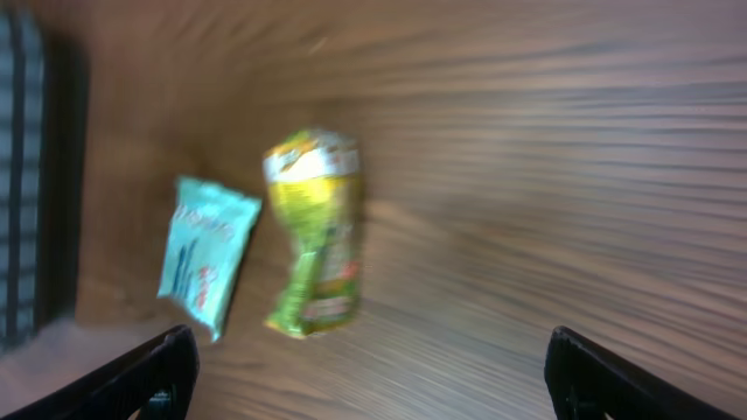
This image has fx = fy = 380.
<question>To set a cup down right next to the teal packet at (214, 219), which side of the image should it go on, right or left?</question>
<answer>Left.</answer>
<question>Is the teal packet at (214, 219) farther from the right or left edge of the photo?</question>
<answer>Right.</answer>
